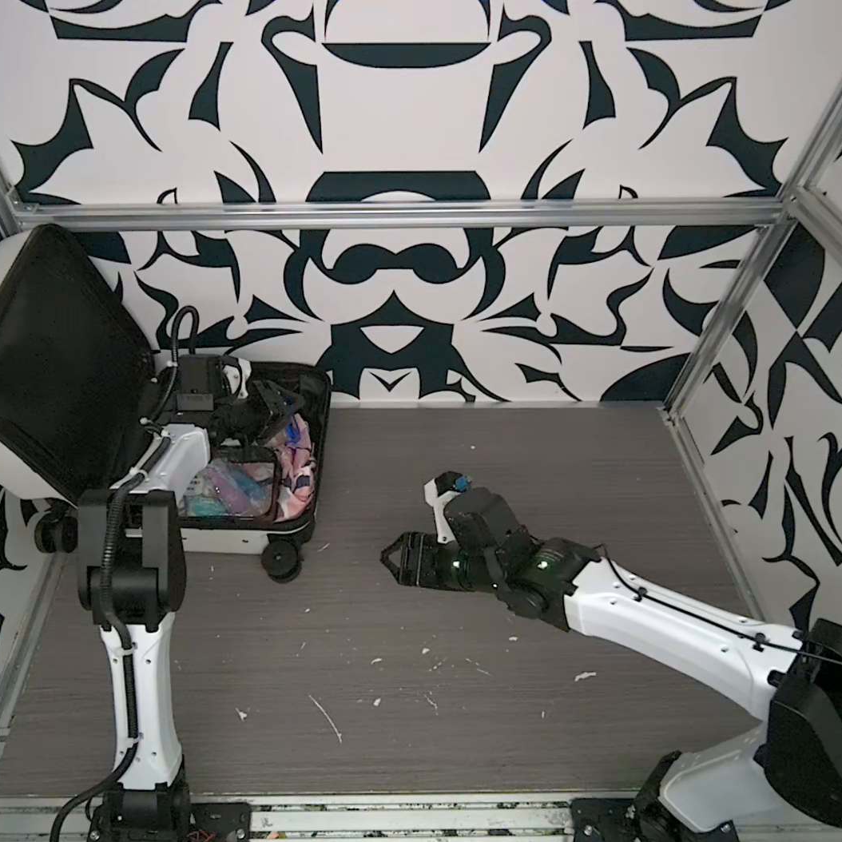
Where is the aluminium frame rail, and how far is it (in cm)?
(752, 212), 97.1 cm
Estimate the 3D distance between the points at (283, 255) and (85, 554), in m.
0.637
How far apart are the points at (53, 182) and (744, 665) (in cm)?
107.6
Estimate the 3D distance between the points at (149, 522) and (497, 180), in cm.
73.9
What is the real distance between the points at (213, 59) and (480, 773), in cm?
102.0
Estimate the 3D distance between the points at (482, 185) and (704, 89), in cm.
32.0
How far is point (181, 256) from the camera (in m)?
1.033
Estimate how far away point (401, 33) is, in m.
0.789
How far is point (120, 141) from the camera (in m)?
0.886
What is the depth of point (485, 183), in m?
0.945
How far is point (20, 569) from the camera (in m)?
1.001
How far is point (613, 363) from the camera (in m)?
1.214
